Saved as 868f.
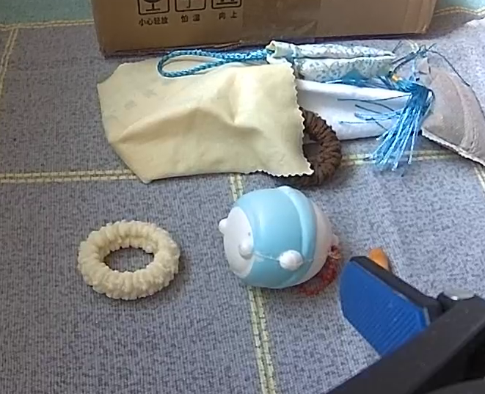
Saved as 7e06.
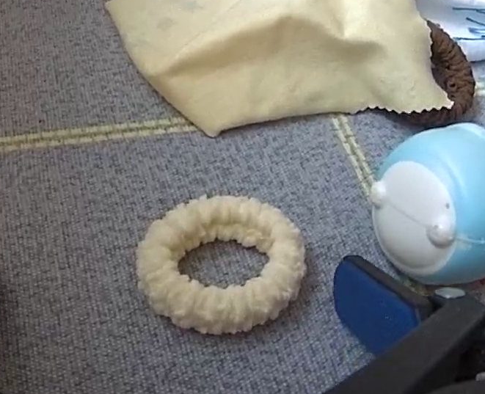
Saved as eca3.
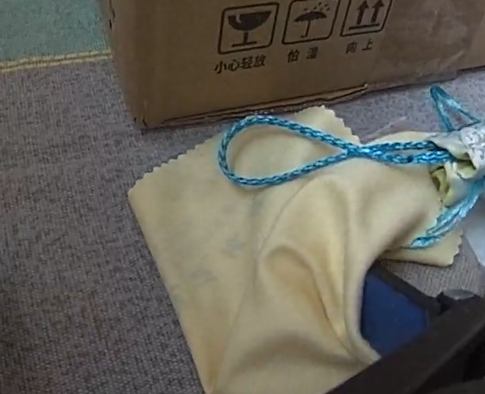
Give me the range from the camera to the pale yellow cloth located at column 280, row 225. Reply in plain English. I'd estimate 154 mm.
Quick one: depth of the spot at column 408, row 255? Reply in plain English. It's about 166 mm away.
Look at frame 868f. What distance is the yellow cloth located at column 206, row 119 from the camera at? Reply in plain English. 287 mm or so.
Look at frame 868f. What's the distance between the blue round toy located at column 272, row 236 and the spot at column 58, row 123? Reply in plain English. 163 mm or so.
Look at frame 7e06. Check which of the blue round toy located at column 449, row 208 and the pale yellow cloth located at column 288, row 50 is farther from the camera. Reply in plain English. That's the pale yellow cloth.
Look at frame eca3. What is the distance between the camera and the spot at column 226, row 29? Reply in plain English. The spot at column 226, row 29 sits about 170 mm away.
